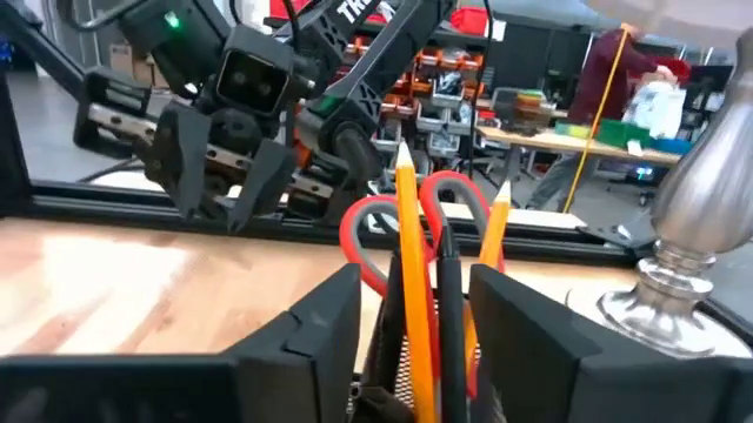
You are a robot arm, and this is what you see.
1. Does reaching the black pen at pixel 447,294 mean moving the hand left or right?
right
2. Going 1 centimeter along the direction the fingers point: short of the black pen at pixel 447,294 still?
yes
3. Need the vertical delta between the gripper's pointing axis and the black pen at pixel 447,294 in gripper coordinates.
down 1.9 centimeters
